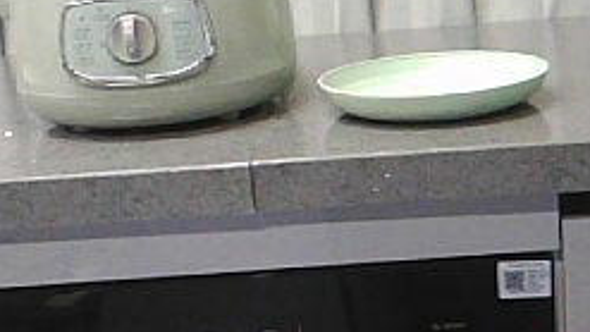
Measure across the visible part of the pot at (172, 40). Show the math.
Physical size: about 23.8 cm
Endpoints: (8, 49), (292, 34)
Apparent size = sqrt((292 - 8)^2 + (49 - 34)^2) = 284 px
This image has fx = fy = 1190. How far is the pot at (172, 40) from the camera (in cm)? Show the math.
Depth = focal length * physical size / apparent size = 1190 * 23.8 / 284 = 99.7 cm
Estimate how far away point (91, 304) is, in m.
0.914
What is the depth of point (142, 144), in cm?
95.1
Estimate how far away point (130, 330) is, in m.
0.920
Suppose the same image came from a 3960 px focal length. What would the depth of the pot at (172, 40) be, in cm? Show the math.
Depth = focal length * physical size / apparent size = 3960 * 23.8 / 284 = 331.9 cm
